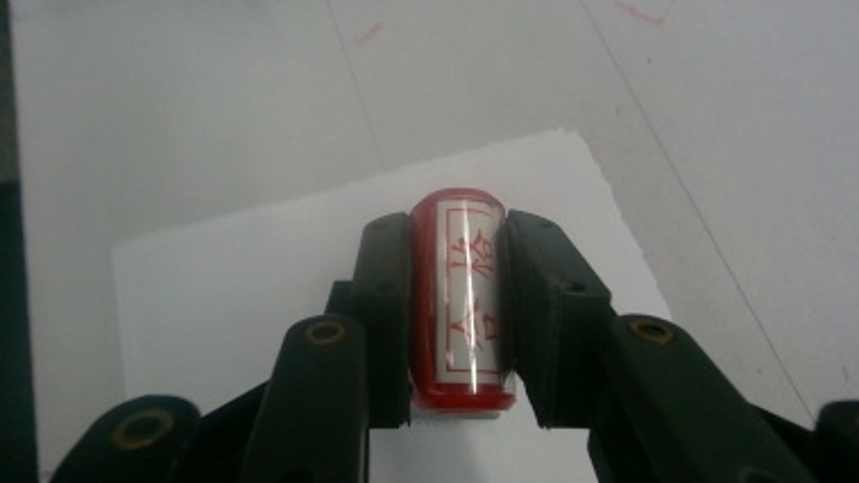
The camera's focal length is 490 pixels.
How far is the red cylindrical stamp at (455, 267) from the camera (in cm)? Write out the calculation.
True size ~ 4.1 cm
Opposite edges: (452, 188), (463, 410)
Size in the image = sqrt((463 - 452)**2 + (410 - 188)**2) = 222 px
Distance from the camera = focal length * true size / size in the image = 490 * 4.1 / 222 = 9.0 cm
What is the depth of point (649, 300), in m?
0.145
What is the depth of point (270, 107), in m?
0.161
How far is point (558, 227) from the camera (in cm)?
9.5
